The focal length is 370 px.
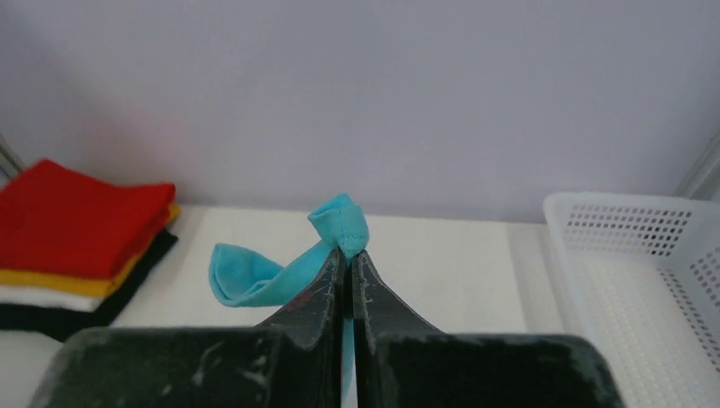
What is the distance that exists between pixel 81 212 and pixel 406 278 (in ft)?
1.734

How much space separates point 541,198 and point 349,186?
331 mm

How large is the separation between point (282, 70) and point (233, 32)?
0.261 ft

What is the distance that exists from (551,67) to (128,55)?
0.596m

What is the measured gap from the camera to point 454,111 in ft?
1.760

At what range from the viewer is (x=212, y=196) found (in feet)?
2.348

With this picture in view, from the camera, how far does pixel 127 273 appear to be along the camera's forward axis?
556 millimetres

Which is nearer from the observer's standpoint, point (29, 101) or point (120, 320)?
point (120, 320)

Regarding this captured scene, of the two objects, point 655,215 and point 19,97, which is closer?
point 655,215

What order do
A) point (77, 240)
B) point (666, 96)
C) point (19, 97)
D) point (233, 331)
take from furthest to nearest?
point (19, 97)
point (77, 240)
point (666, 96)
point (233, 331)

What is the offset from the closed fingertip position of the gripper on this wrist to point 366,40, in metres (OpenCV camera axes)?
(0.012, -0.239, 0.332)

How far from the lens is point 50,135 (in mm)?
659

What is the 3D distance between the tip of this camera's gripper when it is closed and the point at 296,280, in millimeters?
25

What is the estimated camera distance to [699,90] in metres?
0.473

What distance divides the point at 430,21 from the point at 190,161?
468 millimetres

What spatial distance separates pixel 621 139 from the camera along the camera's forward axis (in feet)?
1.752

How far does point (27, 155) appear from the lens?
70.3 cm

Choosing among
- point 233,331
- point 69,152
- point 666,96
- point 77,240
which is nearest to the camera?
point 233,331

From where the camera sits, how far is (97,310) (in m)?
0.523

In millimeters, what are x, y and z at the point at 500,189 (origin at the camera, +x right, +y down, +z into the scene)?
(238, -29, 622)

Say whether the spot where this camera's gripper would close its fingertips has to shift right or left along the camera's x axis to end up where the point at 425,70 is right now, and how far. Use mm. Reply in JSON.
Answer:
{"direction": "right", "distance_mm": 93}

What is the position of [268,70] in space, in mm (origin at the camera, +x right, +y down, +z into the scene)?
(-132, -195, 526)

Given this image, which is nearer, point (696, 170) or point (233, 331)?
point (233, 331)

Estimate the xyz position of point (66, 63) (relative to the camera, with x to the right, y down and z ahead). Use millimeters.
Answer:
(-450, -219, 555)

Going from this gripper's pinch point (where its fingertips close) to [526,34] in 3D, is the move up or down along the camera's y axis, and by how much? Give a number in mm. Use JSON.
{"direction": "up", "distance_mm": 234}

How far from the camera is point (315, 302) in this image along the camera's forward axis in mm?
91

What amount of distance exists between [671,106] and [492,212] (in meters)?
0.289
